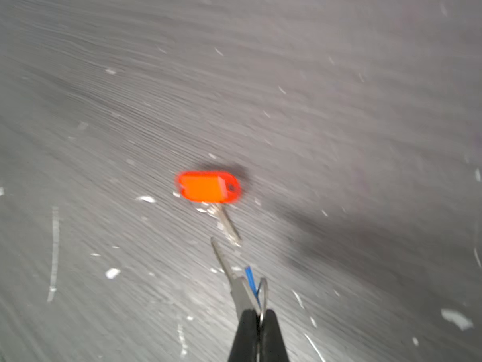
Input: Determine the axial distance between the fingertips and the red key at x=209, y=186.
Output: 3.8 in
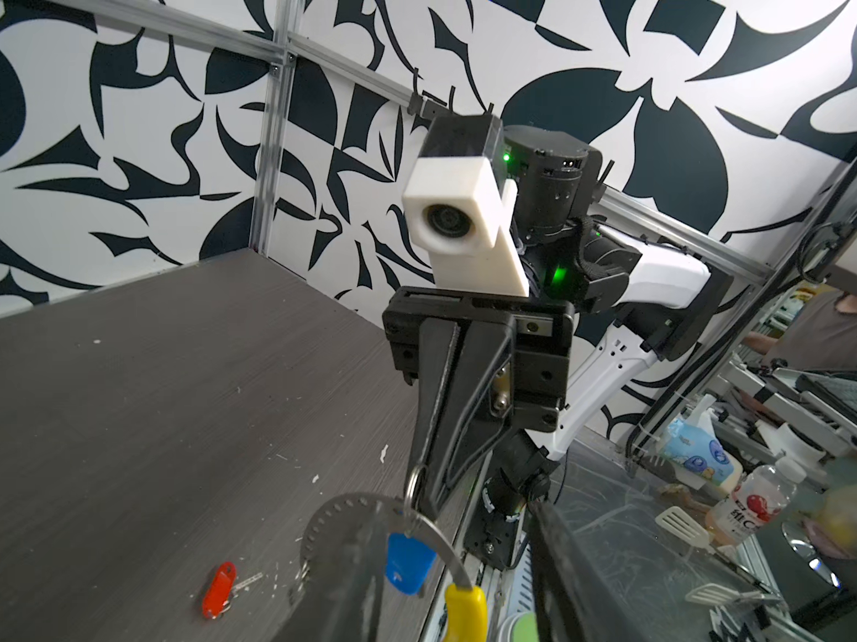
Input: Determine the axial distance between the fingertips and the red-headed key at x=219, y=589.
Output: 6.4 in
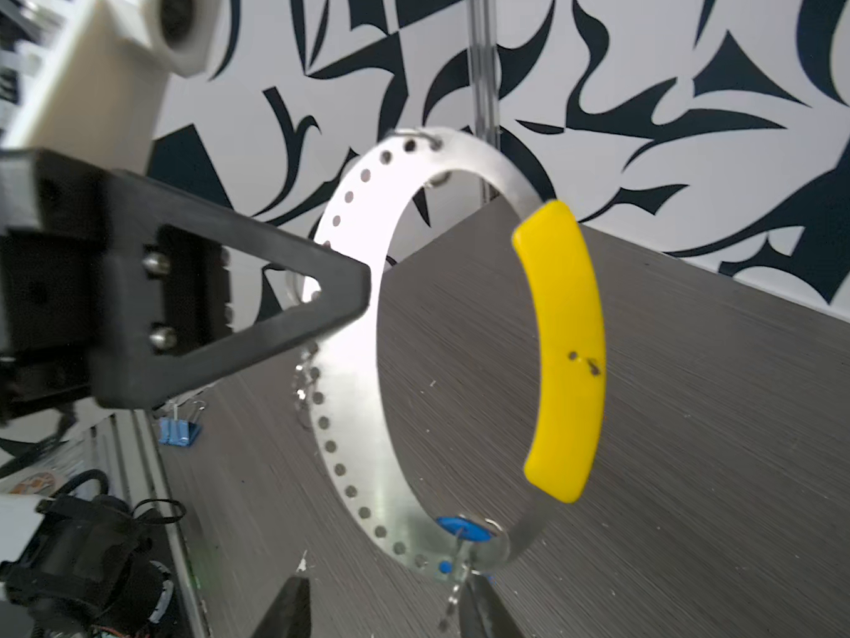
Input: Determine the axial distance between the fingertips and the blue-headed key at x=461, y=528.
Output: 1.5 in
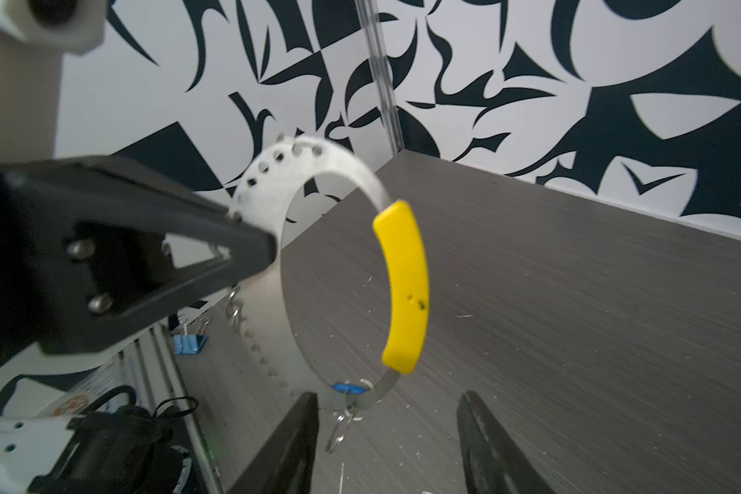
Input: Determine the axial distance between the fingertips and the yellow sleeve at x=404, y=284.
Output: 1.8 in
